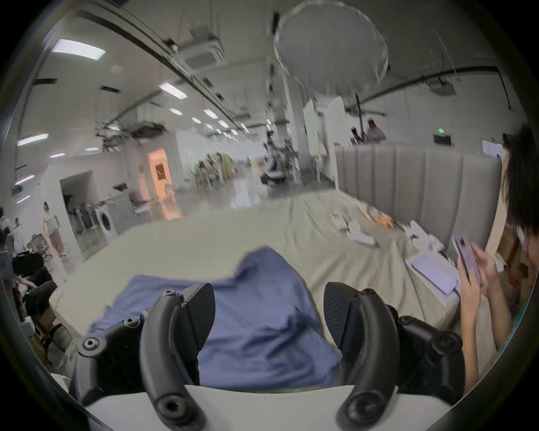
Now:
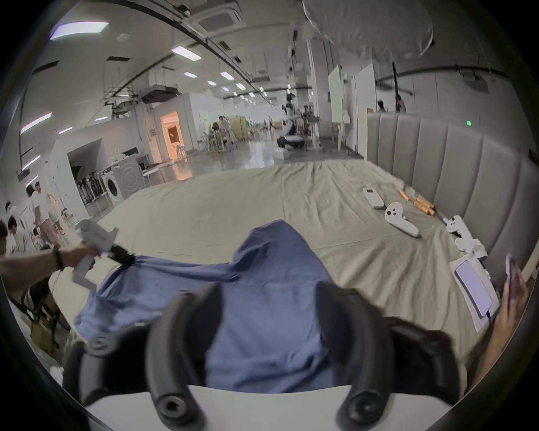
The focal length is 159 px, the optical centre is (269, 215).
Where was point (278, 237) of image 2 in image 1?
[264, 258]
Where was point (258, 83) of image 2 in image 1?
[239, 120]
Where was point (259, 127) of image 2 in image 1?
[243, 165]
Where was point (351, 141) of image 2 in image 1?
[329, 171]
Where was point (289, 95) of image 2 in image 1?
[268, 131]
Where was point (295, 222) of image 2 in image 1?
[277, 246]
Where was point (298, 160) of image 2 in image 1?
[280, 196]
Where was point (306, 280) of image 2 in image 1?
[285, 282]
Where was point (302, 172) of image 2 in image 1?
[282, 207]
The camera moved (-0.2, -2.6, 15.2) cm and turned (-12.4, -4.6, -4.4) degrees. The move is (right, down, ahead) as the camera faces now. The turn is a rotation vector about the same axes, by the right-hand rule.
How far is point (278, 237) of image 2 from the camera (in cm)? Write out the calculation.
Same point in image 1: (264, 258)
Lens distortion: small
With the camera's turn undone = (264, 258) rotated by (12.4, 4.6, 4.4) degrees = (275, 223)
Parallax in y = 223 - 237 = -14 px
Pixels from centre = 223 - 215 = 8 px
Depth = (focal length * move down - pixels from centre * move ahead) / parallax = (159 * (-2.6) - 8 * 15.2) / (-14) = (-413.4 - 121.6) / (-14) = -535 / (-14) = 38.2 cm
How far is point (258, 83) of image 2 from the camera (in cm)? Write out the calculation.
Same point in image 1: (239, 120)
Lens distortion: too large to triangulate
Depth by eye ≈ 559.8 cm
